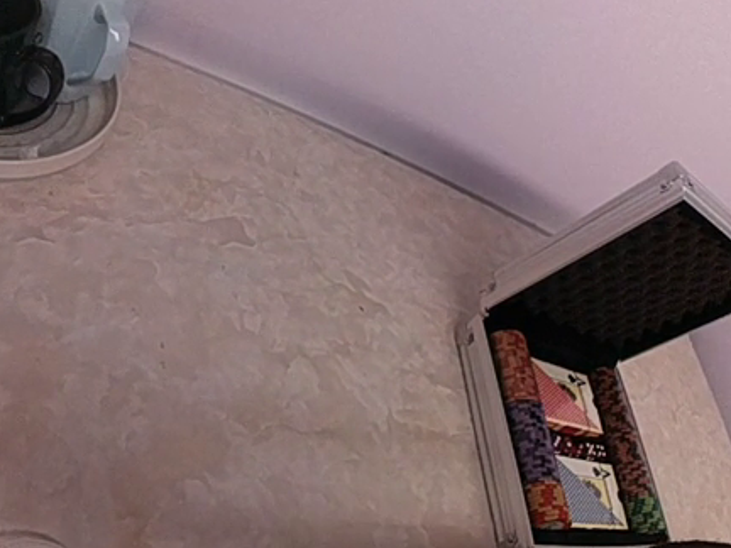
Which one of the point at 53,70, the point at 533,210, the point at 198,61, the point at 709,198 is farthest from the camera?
the point at 533,210

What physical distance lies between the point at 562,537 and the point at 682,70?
0.538m

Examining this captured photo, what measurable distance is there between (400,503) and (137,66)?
1.397ft

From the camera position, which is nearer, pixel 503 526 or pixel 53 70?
pixel 53 70

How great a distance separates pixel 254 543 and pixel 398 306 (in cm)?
24.7

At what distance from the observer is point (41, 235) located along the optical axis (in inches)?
13.45

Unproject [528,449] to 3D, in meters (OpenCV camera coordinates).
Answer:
(0.122, 0.130, 0.422)

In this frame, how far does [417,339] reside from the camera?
486 millimetres

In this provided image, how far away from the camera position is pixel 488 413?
0.453m

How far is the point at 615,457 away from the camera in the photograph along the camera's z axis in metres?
0.500

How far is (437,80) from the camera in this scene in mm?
611

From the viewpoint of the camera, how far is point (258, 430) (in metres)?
0.350

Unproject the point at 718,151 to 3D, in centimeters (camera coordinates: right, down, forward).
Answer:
(47.8, -17.7, 70.9)

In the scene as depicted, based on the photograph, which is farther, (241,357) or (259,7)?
(259,7)

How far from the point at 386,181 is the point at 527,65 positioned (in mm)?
199

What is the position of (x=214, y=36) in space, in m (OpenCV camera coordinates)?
(-0.148, -0.233, 0.542)

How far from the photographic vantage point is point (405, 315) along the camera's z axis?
0.495 metres

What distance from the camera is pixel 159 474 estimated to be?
0.975 ft

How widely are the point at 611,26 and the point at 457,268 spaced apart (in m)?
0.312

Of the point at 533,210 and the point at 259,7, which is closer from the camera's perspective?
the point at 259,7

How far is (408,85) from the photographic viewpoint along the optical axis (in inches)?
24.10

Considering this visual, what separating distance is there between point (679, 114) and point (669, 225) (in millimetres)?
349

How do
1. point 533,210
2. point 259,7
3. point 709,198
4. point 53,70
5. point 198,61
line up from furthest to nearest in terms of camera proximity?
point 533,210 → point 198,61 → point 259,7 → point 709,198 → point 53,70
